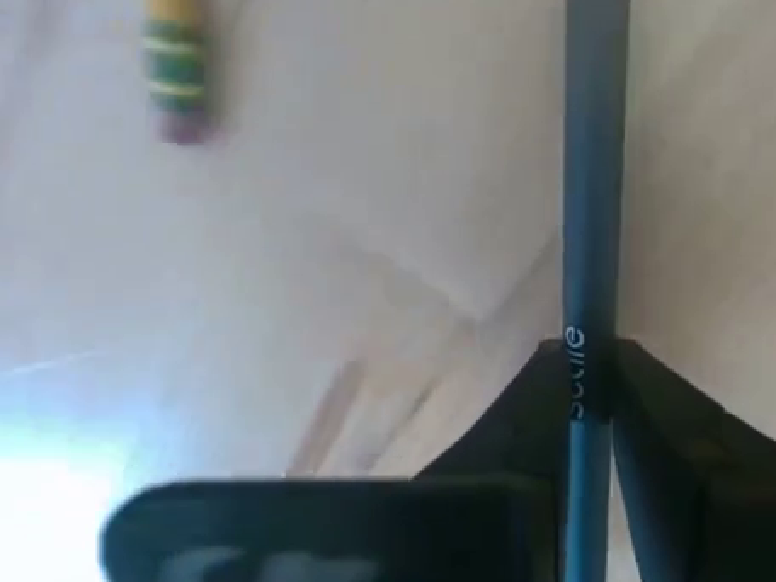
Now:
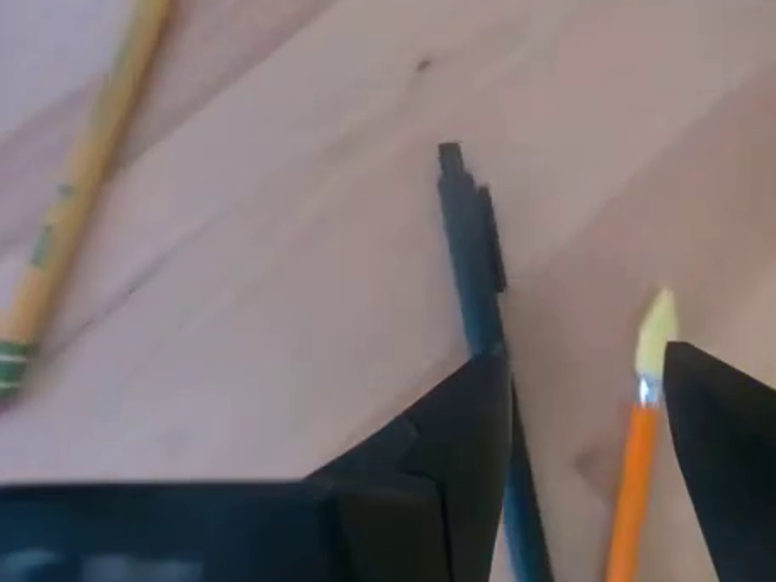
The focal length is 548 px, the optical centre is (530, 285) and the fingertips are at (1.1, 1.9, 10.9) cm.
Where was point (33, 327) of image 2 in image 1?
[186, 1]
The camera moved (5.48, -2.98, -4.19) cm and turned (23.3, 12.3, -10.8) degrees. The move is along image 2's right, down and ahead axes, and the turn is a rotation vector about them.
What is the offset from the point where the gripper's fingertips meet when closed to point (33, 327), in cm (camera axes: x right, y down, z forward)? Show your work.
Match in image 1: (186, 1)
Lens distortion: small
Without the rotation = (186, 1) rotated by (-23.3, -12.3, 10.8) degrees = (107, 155)
Shift in y = 155 - 327 = -172 px
Pixels from centre = 155 - 285 = -130 px
Depth = (focal length × move down - pixels from centre × move ahead) / shift = (548 × (-2.98) - (-130) × (-4.19)) / (-172) = (-1633.04 - 544.7) / (-172) = -2177.74 / (-172) = 12.7 cm
Right of the camera ≈ -11.7 cm
Down from the camera ≈ 1.0 cm
Offset = (right, down, depth) - fingertips = (-11.7, 1.0, 12.7) - (1.1, 1.9, 10.9) = (-12.8, -0.9, 1.8) cm
Between the fingers? no
